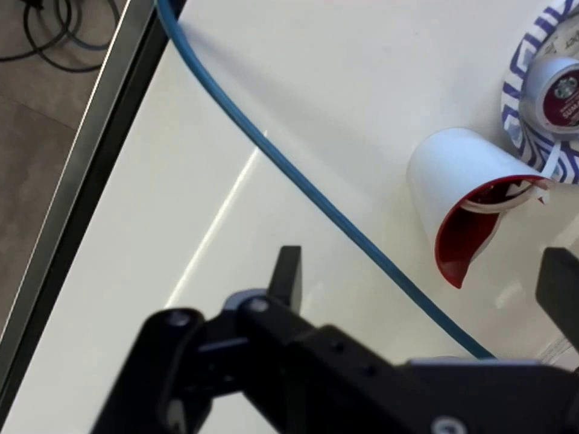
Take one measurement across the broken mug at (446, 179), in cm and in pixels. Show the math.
True size ~ 8.6 cm
Edge pixels: (415, 149), (496, 228)
Size in pixels = sqrt((496 - 415)**2 + (228 - 149)**2) = 113 px
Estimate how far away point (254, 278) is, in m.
0.40
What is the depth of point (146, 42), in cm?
30.6
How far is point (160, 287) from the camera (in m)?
0.40
